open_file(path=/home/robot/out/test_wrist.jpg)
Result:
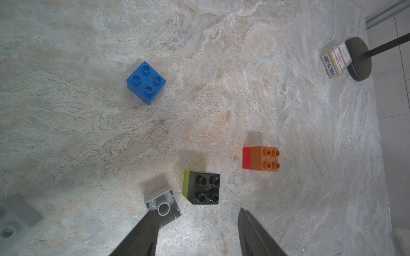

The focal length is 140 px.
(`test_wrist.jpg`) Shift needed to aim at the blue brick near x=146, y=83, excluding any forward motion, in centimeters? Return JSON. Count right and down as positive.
{"right_cm": -5.8, "down_cm": -6.4}
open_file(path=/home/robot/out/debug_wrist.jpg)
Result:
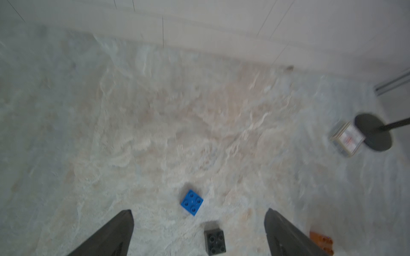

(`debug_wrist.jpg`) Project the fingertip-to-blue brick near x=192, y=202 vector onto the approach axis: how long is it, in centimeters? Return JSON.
{"answer_cm": 11.4}
